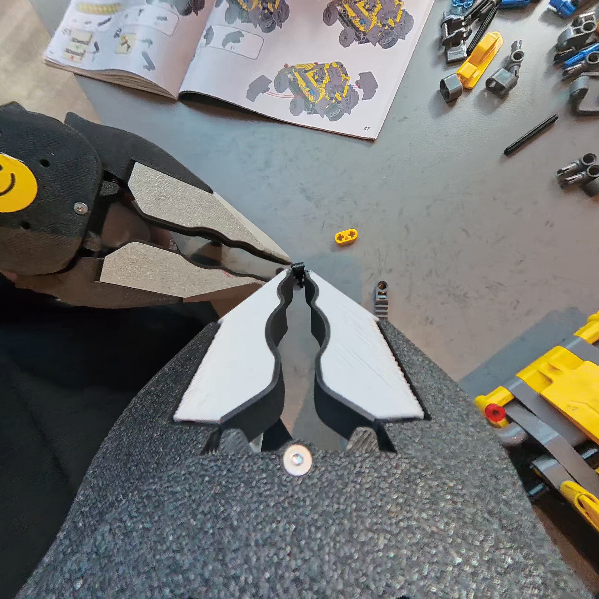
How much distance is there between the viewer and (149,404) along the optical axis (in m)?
0.066

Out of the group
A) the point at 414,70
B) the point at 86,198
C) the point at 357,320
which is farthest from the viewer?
the point at 414,70

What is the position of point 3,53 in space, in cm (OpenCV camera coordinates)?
(-169.5, -140.9, 144.1)

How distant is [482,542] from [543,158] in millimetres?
203

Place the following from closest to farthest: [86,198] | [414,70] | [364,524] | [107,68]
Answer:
[364,524] < [86,198] < [414,70] < [107,68]

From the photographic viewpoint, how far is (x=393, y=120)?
0.176 meters

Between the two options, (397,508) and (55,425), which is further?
(55,425)

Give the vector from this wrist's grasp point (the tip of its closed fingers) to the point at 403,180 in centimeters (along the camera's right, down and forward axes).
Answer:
(7.1, -6.7, 1.8)

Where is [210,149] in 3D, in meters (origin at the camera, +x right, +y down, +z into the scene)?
(-0.075, -0.126, 0.212)

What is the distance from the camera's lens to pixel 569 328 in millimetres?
140

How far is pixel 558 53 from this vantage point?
0.493 ft

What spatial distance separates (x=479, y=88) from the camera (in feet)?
0.539

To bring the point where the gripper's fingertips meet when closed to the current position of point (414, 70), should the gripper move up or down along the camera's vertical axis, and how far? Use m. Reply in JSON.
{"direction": "up", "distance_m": 0.147}

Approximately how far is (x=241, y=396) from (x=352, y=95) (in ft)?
0.715

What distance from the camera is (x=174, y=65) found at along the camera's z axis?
8.57 inches

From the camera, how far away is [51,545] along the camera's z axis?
129 millimetres

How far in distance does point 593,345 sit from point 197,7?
14.36 inches

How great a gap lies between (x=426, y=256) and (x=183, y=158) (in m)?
0.212

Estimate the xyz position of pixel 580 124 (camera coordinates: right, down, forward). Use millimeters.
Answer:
(166, -103, 148)

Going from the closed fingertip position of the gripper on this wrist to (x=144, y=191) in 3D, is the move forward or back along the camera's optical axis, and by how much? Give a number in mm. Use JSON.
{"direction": "back", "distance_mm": 19}

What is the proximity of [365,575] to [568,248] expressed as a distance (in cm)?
19.2

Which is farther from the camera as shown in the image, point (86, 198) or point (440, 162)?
point (440, 162)

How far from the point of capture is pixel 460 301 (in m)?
0.155

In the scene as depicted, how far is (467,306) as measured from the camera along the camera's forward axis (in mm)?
154

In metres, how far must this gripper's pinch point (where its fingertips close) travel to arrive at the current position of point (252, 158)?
0.116

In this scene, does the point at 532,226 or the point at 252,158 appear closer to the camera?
the point at 532,226

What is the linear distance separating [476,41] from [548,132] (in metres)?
0.077
